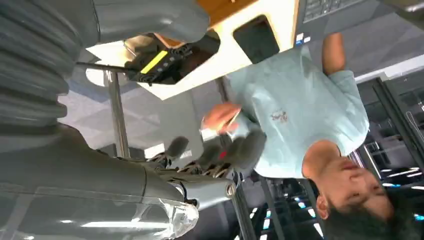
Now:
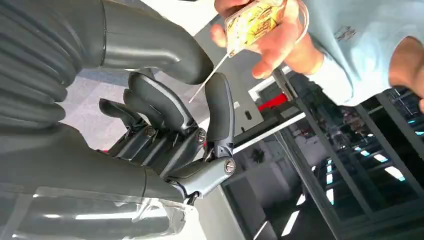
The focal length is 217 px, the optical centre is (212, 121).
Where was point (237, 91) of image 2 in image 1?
[194, 139]
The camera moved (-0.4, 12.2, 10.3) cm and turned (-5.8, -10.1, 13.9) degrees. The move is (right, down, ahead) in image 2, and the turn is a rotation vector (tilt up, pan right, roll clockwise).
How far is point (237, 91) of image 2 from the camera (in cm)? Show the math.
Match in image 1: (194, 139)
Lens distortion: small
With the camera's turn undone = (194, 139) rotated by (5.8, 10.1, -13.9) degrees = (234, 116)
Parallax in y = 116 − 91 = 25 px
Pixels from centre = 116 − 121 = -5 px
Depth = (focal length × move down − pixels from centre × move ahead) / parallax = (217 × 12.2 − (-5) × 10.3) / 25 = (2647.4 − (-51.5)) / 25 = 2698.9 / 25 = 108.0 cm
